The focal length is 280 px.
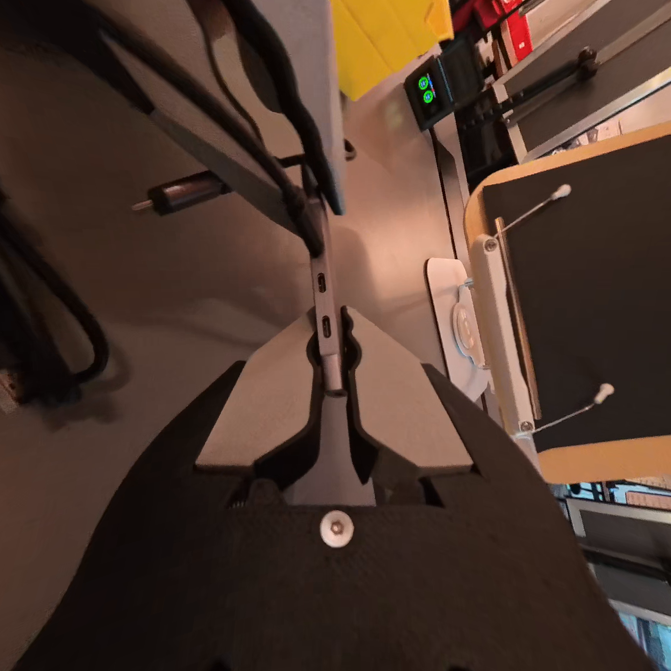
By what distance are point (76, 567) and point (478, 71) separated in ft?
2.149

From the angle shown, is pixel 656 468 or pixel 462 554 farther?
pixel 656 468

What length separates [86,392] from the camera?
0.382 feet

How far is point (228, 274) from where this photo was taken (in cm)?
17.1

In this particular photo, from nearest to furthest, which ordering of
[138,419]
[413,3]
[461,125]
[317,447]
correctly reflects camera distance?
[317,447] < [138,419] < [413,3] < [461,125]

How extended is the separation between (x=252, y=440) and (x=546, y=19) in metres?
8.202

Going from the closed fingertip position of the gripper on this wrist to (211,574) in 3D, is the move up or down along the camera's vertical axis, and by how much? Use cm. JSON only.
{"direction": "down", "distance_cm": 5.2}

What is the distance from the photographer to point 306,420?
2.93 inches

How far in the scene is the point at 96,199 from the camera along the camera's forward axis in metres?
0.128

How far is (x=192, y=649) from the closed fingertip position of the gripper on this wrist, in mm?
129

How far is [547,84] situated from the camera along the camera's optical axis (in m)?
0.591

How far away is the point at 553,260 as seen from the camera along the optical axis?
0.288 meters

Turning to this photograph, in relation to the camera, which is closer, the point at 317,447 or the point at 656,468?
the point at 317,447

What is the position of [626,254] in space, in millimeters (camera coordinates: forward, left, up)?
(278, -287, 79)

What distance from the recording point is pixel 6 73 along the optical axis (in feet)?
0.371

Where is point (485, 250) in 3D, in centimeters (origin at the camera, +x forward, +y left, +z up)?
(28.5, -15.2, 8.6)

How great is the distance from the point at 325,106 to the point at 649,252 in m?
0.356

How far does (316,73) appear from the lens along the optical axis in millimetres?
94

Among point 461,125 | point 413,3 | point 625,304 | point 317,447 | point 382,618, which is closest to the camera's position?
point 382,618

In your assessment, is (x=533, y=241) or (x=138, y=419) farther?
(x=533, y=241)

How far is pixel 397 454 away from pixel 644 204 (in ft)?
1.261

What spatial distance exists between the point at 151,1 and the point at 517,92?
0.842 m

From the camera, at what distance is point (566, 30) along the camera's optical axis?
1.969 feet

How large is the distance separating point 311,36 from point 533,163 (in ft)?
0.991

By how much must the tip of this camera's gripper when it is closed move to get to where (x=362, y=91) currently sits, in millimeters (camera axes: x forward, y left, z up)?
(135, -29, 234)

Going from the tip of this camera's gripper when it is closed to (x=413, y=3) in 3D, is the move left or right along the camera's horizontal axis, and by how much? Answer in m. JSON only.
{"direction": "right", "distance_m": 0.060}

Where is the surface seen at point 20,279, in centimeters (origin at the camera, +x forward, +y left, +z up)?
(10.7, 12.0, 2.1)
